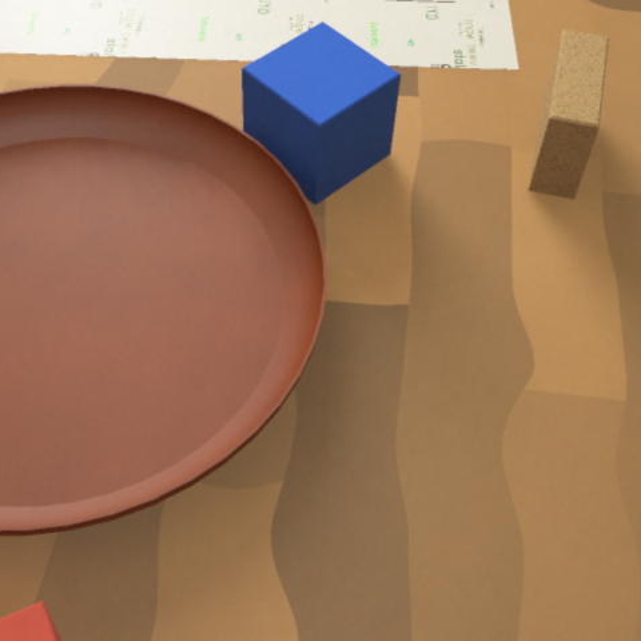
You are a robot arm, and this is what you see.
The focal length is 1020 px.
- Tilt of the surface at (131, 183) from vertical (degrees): 90°
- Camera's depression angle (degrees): 53°
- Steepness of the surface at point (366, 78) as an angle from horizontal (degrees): 0°
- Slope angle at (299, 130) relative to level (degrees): 90°
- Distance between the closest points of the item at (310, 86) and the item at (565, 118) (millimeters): 54 mm
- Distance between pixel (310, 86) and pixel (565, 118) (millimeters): 90 mm
